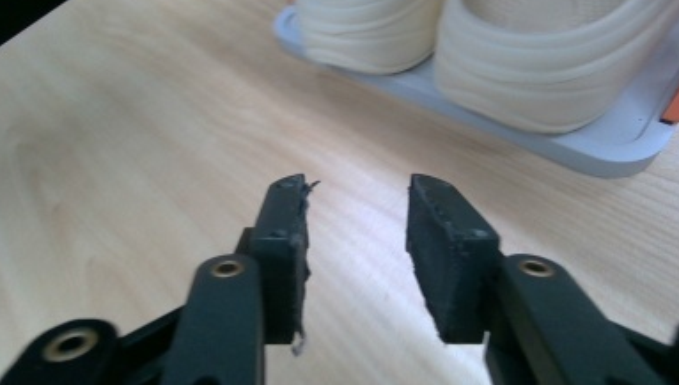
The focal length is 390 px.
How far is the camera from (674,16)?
16.0 centimetres

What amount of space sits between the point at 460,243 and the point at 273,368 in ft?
0.395

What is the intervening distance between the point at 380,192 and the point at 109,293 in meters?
0.153

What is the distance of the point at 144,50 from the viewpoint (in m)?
0.314

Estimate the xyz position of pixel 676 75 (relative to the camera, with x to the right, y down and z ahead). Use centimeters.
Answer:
(15.7, -5.5, 18.3)

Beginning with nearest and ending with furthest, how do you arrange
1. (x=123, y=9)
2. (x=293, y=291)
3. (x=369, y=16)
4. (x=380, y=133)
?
1. (x=293, y=291)
2. (x=369, y=16)
3. (x=380, y=133)
4. (x=123, y=9)

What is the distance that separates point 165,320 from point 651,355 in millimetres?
81

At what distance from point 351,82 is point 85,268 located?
0.191 meters

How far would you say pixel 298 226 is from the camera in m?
0.084

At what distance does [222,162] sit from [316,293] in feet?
0.339

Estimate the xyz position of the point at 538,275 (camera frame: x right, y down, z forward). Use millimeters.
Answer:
(36, 15, 71)

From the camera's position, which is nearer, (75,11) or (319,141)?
(319,141)

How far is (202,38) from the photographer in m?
0.304

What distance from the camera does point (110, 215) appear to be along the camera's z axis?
0.228m

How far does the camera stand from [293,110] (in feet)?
0.788

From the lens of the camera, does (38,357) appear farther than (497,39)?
No

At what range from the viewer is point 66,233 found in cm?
22.8

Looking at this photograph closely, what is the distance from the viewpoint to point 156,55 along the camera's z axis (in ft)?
1.001

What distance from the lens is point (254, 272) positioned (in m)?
0.072

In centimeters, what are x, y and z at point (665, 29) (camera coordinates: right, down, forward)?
(13.3, -6.6, 16.0)

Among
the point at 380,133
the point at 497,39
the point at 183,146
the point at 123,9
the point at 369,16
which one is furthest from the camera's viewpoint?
the point at 123,9

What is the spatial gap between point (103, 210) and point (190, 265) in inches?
3.14

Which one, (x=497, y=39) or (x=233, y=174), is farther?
(x=233, y=174)
